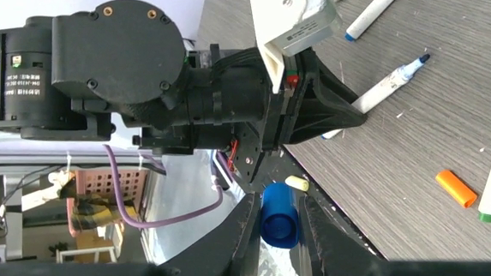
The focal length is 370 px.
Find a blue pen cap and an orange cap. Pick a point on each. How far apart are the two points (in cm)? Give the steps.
Blue pen cap: pixel (278, 213), depth ≈ 13.0 cm
Orange cap: pixel (458, 189), depth ≈ 26.8 cm
Gap across the image ≈ 12.7 cm
Depth gap = 26.8 - 13.0 = 13.8 cm
Straight-line distance = sqrt(gap across the image^2 + depth gap^2) = sqrt(12.7^2 + 13.8^2) = 18.8 cm
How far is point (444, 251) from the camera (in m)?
0.285
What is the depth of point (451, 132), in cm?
28.1
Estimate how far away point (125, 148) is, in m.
0.807
